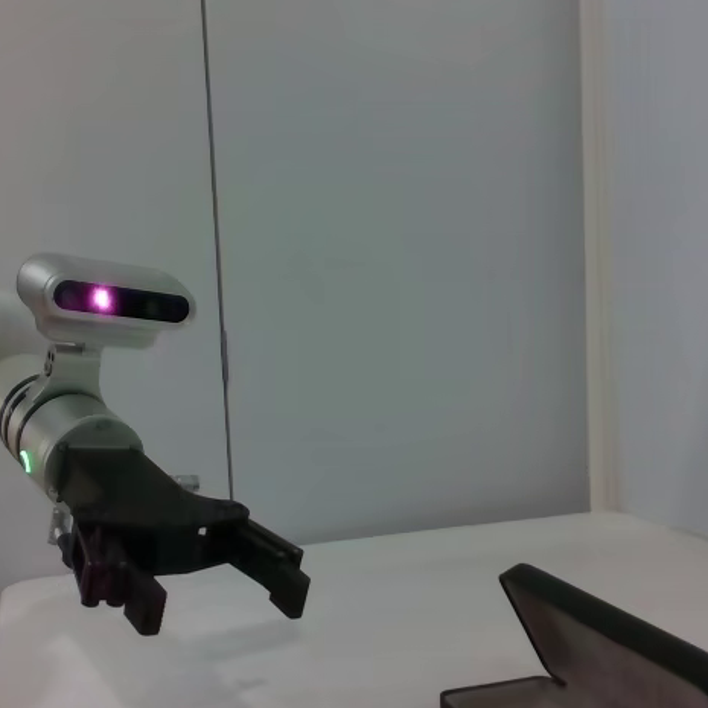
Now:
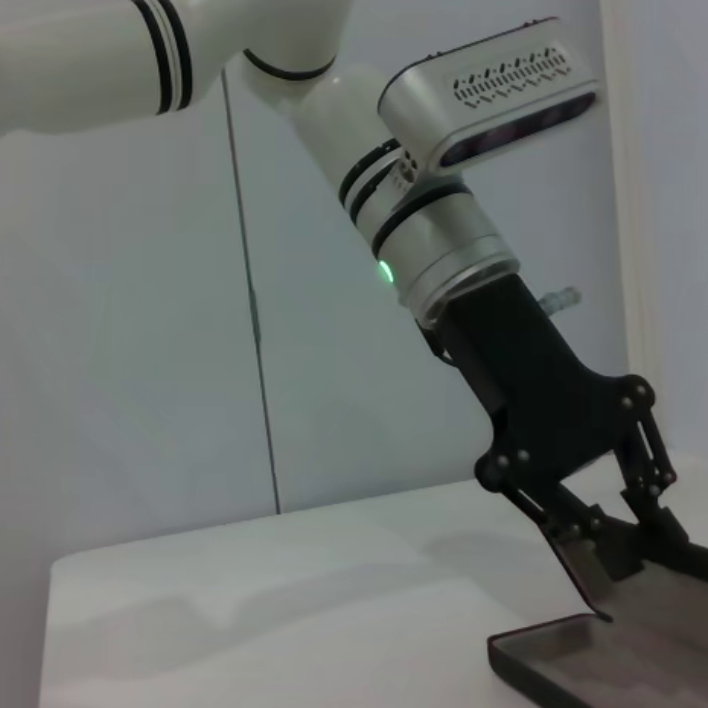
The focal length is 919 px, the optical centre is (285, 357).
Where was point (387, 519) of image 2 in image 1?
[341, 565]
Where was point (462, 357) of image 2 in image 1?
moved
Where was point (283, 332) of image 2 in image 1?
[251, 372]
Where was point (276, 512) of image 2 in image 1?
hidden
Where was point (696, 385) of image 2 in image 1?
[652, 451]
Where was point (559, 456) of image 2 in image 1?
moved
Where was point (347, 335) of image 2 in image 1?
[315, 379]
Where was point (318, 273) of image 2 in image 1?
[290, 316]
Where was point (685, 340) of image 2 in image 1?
[644, 406]
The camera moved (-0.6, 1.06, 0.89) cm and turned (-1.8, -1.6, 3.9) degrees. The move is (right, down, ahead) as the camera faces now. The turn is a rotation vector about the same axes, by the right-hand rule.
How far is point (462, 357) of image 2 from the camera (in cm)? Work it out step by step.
Same point in image 1: it moved, so can't triangulate
Depth ~ 47.5 cm
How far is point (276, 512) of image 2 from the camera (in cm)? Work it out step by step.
Same point in image 1: hidden, so can't triangulate
Depth ~ 85.7 cm
